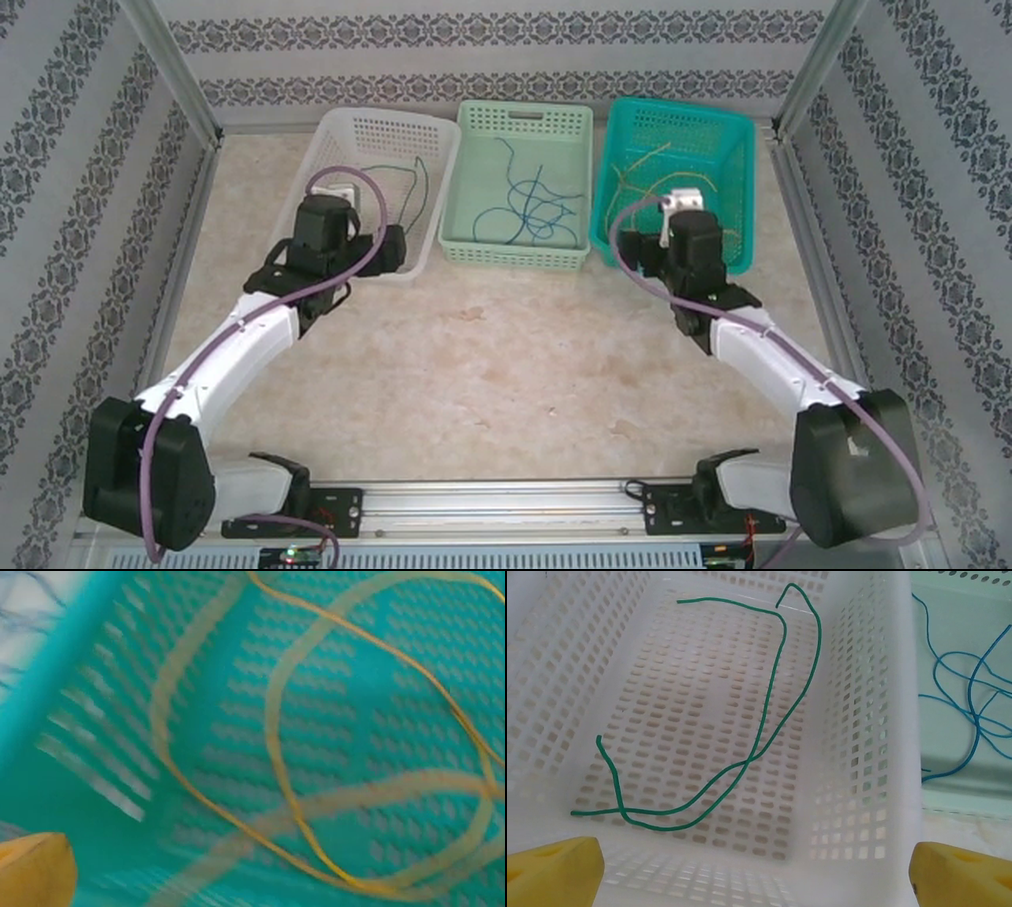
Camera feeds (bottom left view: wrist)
To center on the teal basket at (78, 712), the arm must translate left.
The axial distance from the jaws to the teal basket at (78, 712) is 3.6 inches.
